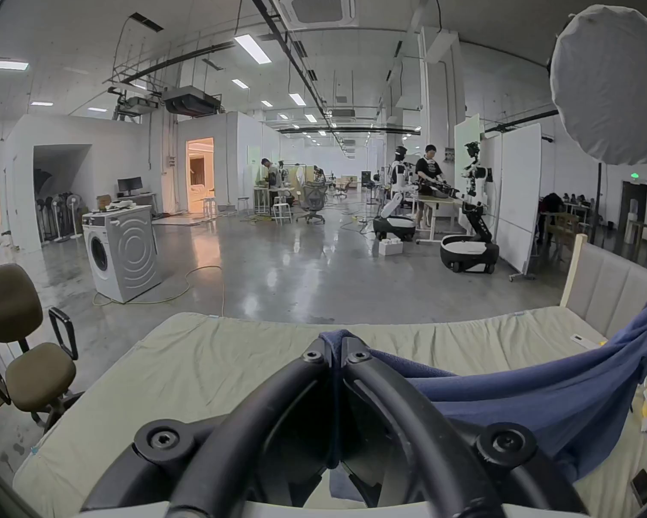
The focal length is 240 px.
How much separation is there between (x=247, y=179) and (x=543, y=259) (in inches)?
288.85

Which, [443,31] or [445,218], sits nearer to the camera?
[443,31]

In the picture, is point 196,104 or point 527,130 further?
point 196,104

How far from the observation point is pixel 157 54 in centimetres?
397.0

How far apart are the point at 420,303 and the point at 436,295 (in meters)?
0.252

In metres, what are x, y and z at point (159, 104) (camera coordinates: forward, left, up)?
(5.180, 4.966, 4.374)

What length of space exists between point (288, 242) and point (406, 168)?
227.3 cm

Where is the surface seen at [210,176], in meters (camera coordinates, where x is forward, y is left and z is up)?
(6.772, 3.532, 2.466)

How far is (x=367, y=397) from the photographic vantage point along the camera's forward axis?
0.075 meters

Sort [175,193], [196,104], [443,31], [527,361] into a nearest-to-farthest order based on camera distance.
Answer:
[527,361]
[443,31]
[196,104]
[175,193]

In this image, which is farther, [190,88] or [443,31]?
[190,88]

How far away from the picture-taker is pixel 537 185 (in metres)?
1.845

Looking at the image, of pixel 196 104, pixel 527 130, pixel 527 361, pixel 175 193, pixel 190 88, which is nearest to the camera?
pixel 527 361

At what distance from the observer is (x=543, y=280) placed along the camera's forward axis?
216.9 centimetres

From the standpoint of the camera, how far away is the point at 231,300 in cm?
214.6

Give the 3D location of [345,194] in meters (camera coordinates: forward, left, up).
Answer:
(6.519, -0.589, 1.761)

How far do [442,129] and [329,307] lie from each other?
5.280 meters

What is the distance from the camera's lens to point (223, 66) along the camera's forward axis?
205.65 inches

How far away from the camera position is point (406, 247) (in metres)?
3.635

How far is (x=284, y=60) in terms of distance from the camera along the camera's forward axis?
5036 mm

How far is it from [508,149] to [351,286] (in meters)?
2.745

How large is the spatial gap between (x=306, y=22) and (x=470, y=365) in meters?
3.915

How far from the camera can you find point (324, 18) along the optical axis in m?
2.120
